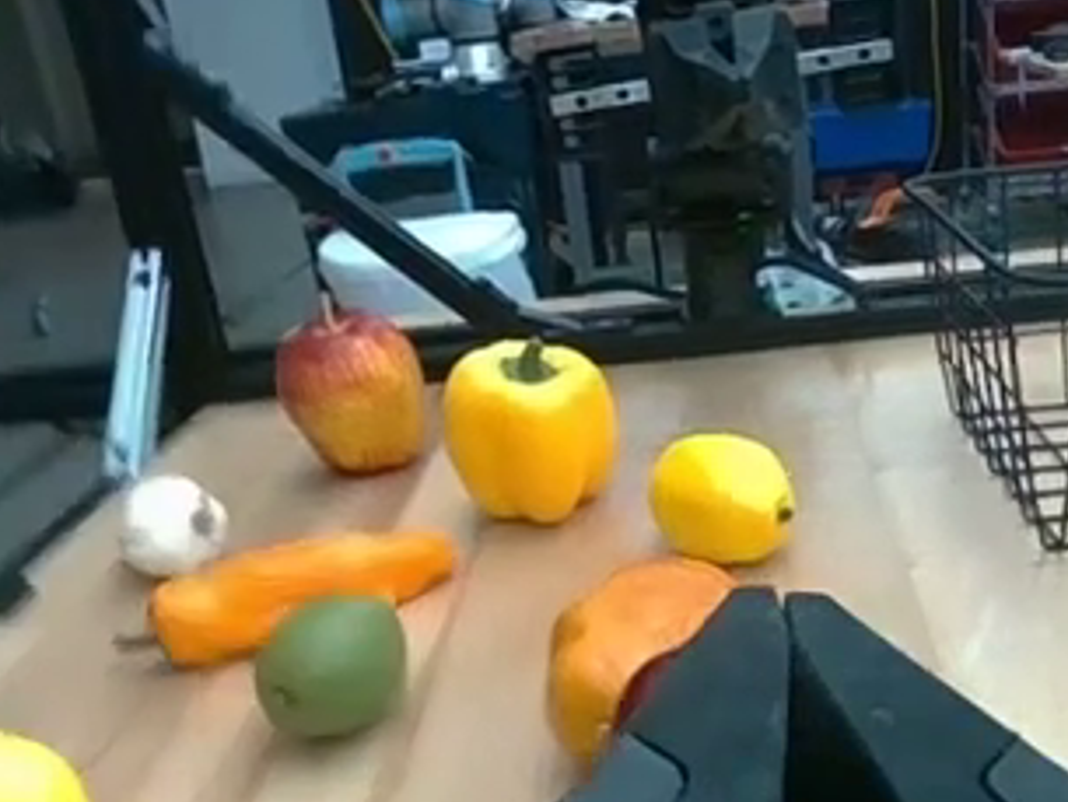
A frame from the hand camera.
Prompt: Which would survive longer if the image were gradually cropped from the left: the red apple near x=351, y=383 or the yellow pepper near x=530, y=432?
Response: the yellow pepper

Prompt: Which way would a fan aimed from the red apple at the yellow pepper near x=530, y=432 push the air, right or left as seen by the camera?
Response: right

